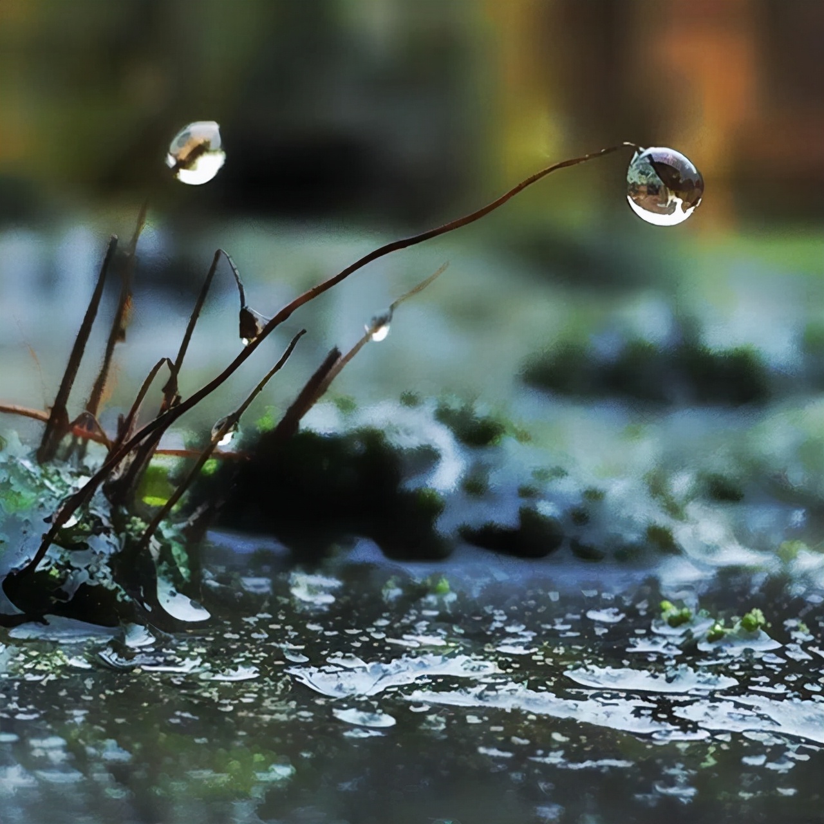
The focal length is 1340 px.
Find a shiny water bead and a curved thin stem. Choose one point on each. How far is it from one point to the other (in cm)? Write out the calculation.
Shiny water bead: at (664, 186), depth ≈ 4.4 cm
Curved thin stem: at (267, 329), depth ≈ 4.6 cm
Difference in the image plane ≈ 1.4 cm
Depth difference = 4.6 - 4.4 = 0.2 cm
Total distance = √(difference in the image plane² + depth difference²) = √(1.4² + 0.2²) = 1.4 cm
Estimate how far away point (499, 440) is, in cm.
6.1
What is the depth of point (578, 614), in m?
0.054
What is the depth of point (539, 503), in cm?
5.9
